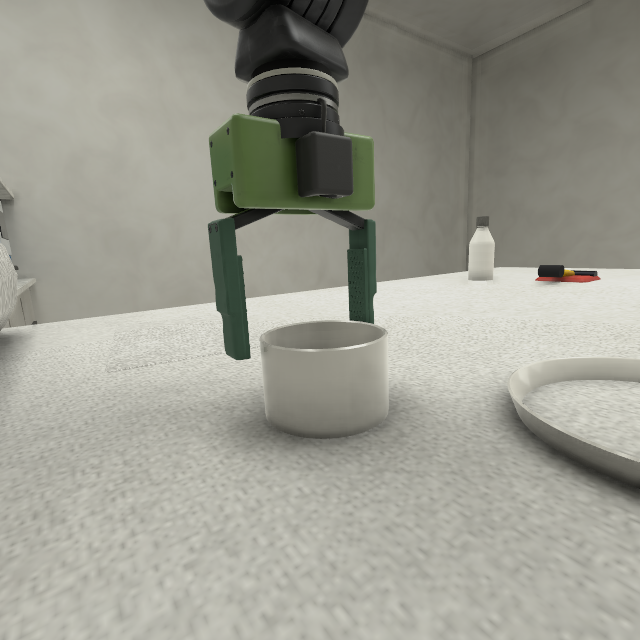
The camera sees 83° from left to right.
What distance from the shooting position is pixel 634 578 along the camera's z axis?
0.406 feet

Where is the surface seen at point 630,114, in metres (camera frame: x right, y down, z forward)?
(2.930, -1.939, 3.421)

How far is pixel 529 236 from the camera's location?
14.161 ft

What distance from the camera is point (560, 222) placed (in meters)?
4.029

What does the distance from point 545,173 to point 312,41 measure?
484.9 cm

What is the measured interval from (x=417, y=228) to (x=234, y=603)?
460.6cm

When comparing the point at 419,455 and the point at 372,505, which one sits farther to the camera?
the point at 419,455

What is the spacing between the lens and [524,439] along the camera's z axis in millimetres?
213

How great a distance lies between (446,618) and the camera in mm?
113

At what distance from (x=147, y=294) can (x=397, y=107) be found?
3.262m

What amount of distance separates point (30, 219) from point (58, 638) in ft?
9.630

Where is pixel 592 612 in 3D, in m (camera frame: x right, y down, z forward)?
(0.085, 0.091, 0.113)

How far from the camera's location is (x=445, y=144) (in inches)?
176.66

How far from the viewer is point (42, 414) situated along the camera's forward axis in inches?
11.00

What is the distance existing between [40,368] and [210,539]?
0.366 meters

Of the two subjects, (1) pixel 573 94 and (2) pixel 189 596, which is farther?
(1) pixel 573 94

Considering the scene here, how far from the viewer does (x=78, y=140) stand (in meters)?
2.414

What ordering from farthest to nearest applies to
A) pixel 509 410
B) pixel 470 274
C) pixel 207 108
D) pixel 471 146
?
pixel 471 146 > pixel 207 108 > pixel 470 274 > pixel 509 410

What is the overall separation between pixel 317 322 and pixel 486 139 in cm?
527.0

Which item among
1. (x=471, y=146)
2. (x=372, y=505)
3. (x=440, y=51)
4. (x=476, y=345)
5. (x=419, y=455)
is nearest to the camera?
(x=372, y=505)

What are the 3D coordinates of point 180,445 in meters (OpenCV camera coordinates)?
(-0.086, 0.078, 0.224)

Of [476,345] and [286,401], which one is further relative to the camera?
[476,345]

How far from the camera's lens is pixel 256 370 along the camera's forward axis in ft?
1.178
